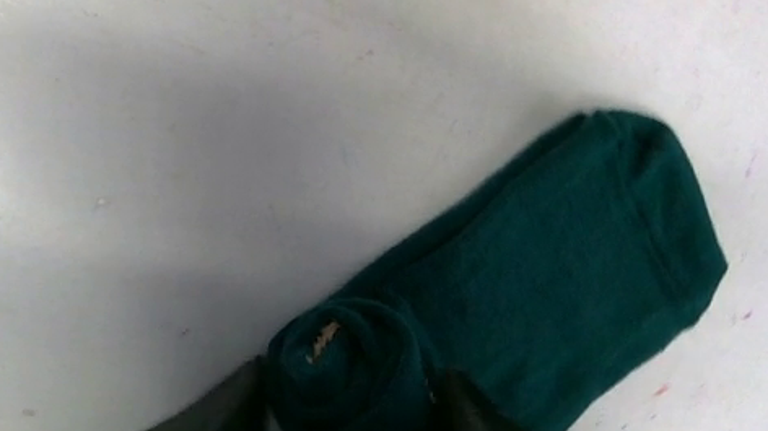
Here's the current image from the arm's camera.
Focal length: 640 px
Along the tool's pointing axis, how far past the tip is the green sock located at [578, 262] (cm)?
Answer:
3.9 centimeters
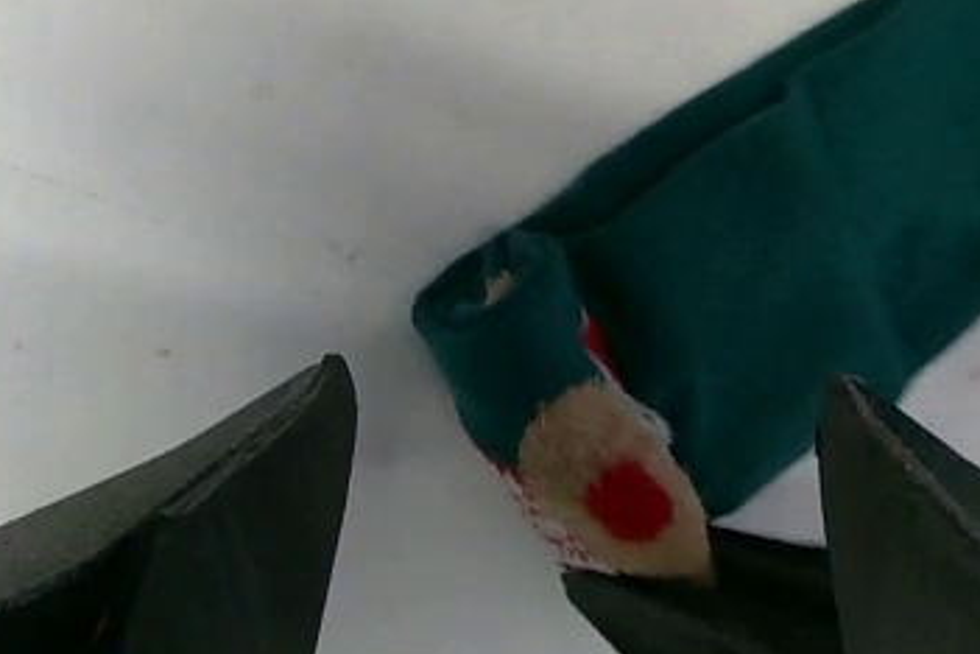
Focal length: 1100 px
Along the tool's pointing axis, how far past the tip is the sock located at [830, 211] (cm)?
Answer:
8.1 centimeters
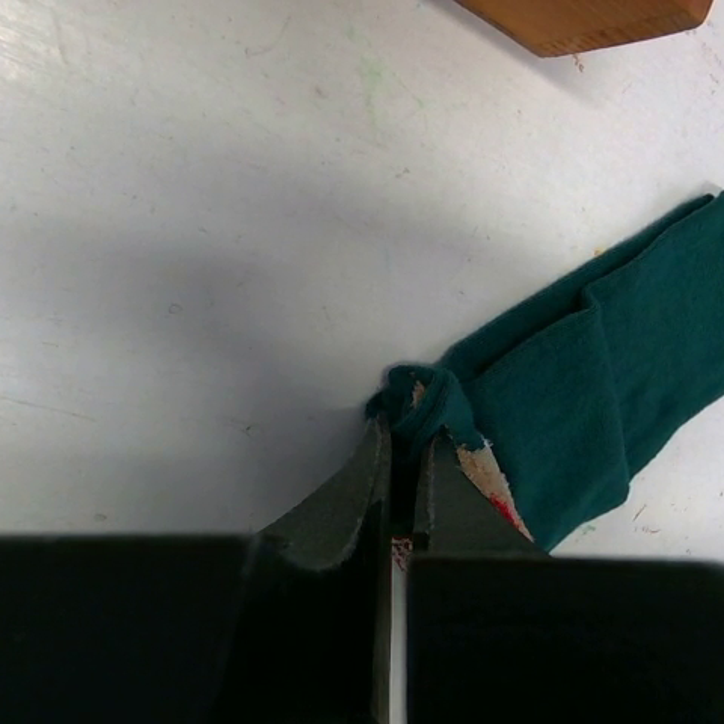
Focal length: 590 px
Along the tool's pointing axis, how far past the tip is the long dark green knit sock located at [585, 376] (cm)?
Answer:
3.7 centimeters
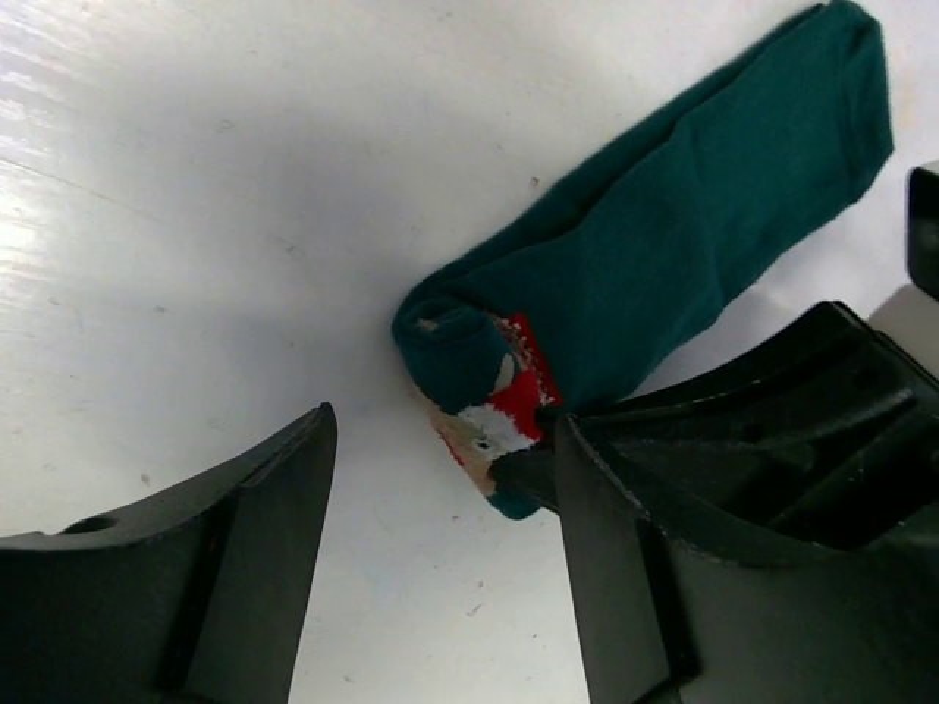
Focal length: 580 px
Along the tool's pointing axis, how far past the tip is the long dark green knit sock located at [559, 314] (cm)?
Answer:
5.4 centimeters
